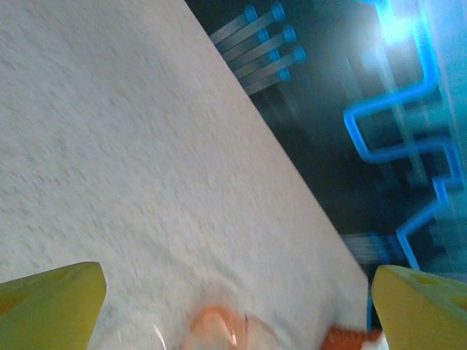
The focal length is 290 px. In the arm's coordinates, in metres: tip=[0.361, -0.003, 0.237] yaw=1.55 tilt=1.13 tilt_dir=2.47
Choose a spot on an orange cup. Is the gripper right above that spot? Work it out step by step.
Orange cup: pixel (219, 332)
Where the gripper would land: (17, 271)
Error right in the picture ≈ 0.246 m
Error up in the picture ≈ -0.075 m
Picture right, in the arm's axes = (cos(yaw), sin(yaw)) = (cos(1.55), sin(1.55)) = (0.021, 1.000)
Picture up, in the arm's axes = (-sin(yaw), cos(yaw)) = (-1.000, 0.021)
Move = error right · picture right + error up · picture up = 0.246 · (0.021, 1.000) + (-0.075) · (-1.000, 0.021) = (0.080, 0.244) m
Goal = tip + move = (0.361, -0.003) + (0.080, 0.244) = (0.441, 0.241) m
Length of the move = √(0.080² + 0.244²) = 0.257 m
Lined up (within 0.02 m)? 0.257 ≥ 0.02, so no
